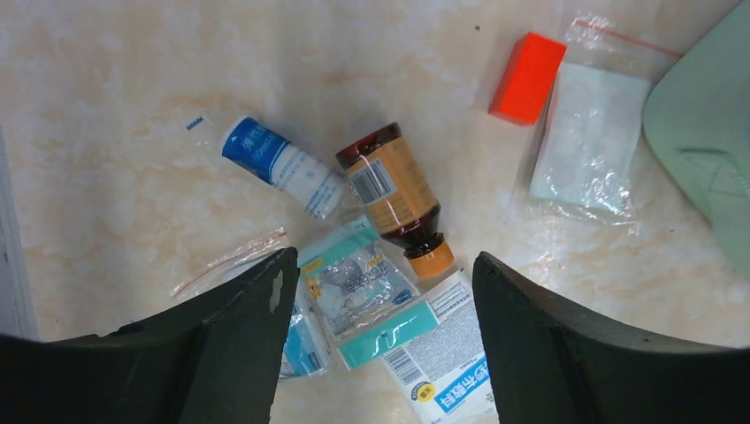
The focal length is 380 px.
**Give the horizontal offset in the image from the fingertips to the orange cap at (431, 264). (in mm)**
right: 32

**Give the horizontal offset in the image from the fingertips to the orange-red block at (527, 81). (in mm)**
right: 89

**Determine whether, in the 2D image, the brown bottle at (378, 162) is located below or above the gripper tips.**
Above

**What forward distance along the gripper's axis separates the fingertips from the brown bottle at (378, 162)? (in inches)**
3.4

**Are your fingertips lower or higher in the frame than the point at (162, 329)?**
Higher

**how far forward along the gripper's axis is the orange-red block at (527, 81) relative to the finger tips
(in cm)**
12.9

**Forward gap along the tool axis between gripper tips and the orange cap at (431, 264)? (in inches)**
2.0

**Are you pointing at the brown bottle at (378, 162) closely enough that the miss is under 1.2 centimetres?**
No

